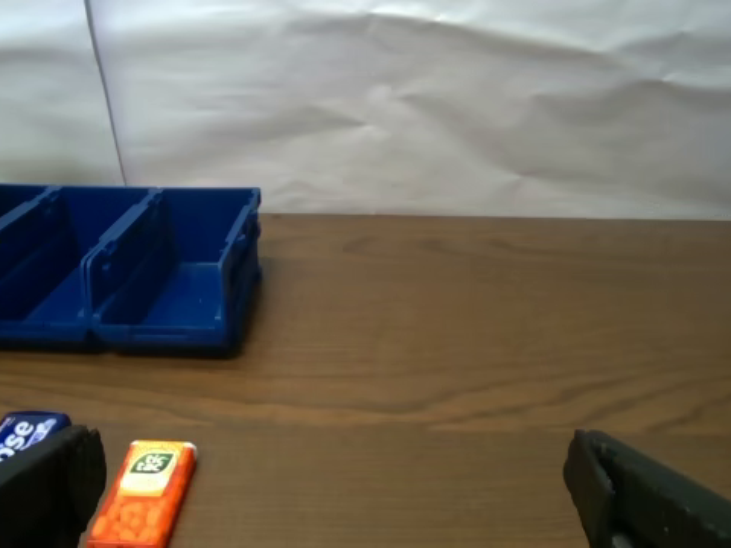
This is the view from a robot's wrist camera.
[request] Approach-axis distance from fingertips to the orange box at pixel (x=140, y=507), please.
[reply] Approx. 9.3 cm.
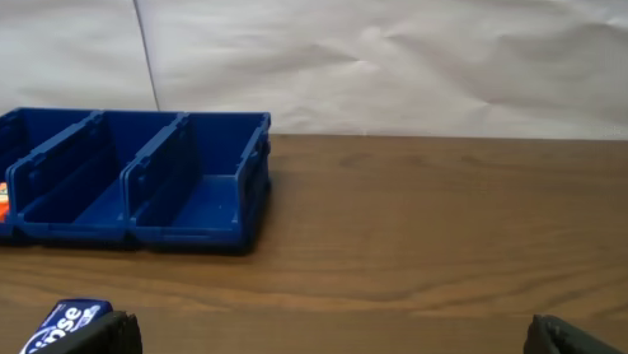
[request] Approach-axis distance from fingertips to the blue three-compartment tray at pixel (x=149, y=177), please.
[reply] Approx. 26.0 cm.
